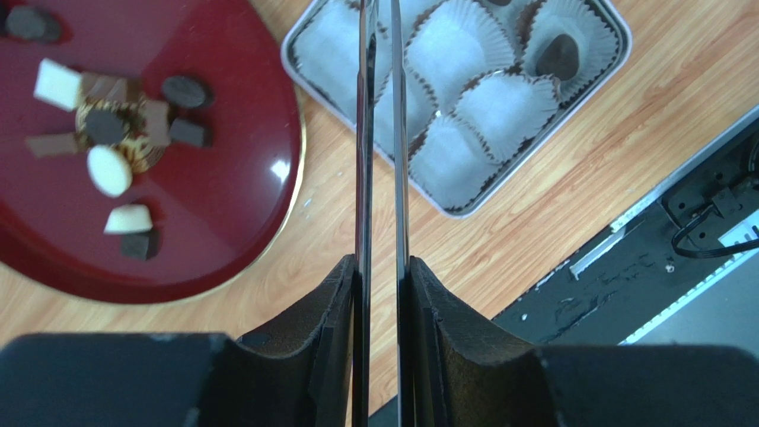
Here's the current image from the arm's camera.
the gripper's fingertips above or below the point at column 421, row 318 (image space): above
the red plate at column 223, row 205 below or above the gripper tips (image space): above
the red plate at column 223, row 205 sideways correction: 142 millimetres left
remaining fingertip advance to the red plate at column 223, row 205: 142 millimetres
